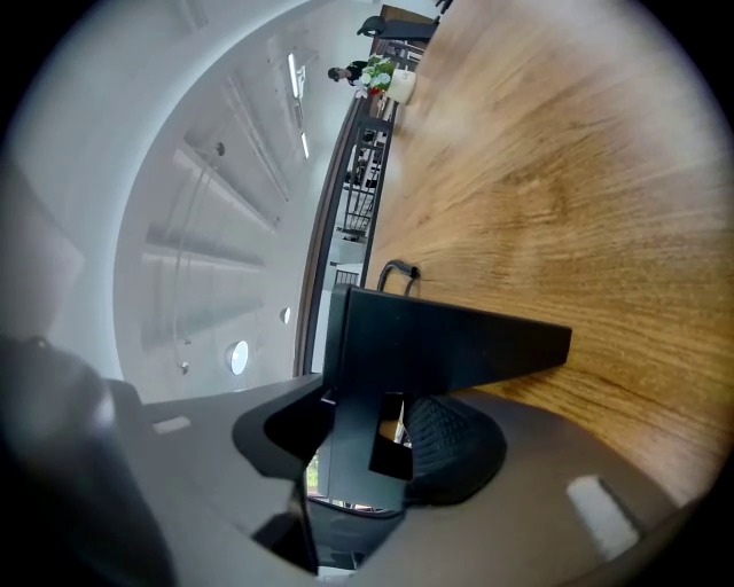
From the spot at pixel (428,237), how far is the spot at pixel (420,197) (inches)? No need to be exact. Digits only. 4
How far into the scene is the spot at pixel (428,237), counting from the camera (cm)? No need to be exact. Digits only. 22
